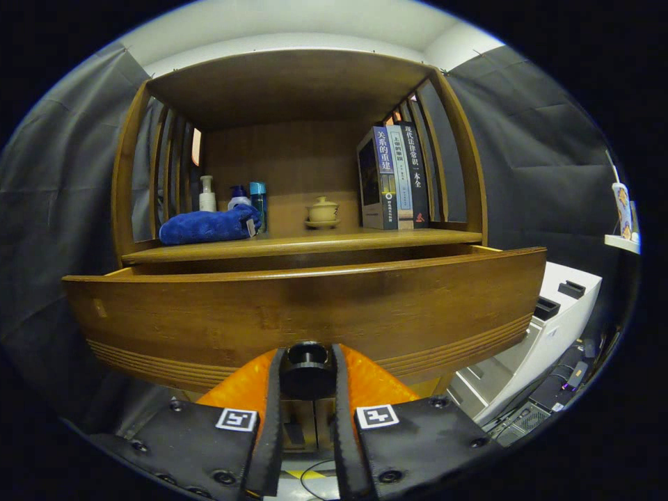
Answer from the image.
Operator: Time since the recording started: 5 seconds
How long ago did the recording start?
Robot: 5 seconds ago
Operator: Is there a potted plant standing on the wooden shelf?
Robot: No, there is no potted plant on the shelf.
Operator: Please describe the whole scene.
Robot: A gripper with orange and black fingers faces a wooden cabinet with an open shelf and a wide drawer pulled partly out. The shelf holds bottles, a folded blue fabric item, a small lidded cup and some upright books. Dark fabric hangs on both sides, and a white unit stands to the right.
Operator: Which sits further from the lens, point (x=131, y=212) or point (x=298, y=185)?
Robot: Point (x=298, y=185).
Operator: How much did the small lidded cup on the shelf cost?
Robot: Can't tell from the photo.
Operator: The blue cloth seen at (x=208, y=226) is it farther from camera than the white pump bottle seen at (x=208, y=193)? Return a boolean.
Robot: False
